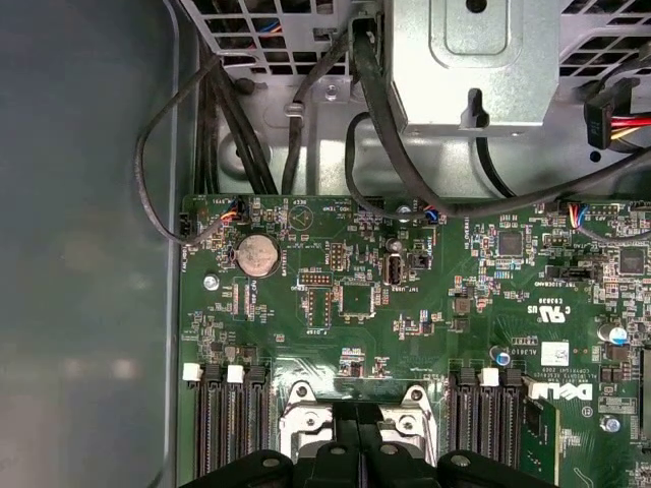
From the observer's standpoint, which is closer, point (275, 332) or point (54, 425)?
point (54, 425)

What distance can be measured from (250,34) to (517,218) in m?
0.148

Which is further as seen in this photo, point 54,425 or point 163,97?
point 163,97

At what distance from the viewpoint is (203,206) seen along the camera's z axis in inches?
7.94

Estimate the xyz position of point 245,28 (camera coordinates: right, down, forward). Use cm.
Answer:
(-3.3, -9.0, 16.3)

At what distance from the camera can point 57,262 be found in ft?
0.389

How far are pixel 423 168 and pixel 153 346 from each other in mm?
159

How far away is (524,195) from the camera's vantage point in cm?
18.8

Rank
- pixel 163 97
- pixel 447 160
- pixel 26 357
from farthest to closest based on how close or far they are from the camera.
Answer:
pixel 447 160, pixel 163 97, pixel 26 357

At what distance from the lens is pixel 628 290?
0.630 ft

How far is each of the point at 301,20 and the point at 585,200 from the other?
0.155 metres

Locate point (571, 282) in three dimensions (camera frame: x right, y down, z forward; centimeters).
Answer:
(11.9, 1.6, 19.3)

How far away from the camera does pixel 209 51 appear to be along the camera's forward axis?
7.41 inches

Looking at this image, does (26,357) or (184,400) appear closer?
(26,357)

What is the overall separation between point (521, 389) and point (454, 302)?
5.0 cm

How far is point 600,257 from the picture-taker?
192 mm

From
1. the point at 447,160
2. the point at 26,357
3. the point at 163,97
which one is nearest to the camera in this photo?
the point at 26,357

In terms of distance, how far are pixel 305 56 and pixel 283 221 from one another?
0.255ft

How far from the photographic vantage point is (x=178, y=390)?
198 mm

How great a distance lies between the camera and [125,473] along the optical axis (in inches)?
6.25

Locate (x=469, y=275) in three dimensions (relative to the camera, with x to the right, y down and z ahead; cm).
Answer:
(7.0, 1.2, 19.6)

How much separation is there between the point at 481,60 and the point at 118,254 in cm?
14.1

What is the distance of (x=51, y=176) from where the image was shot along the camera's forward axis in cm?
11.6
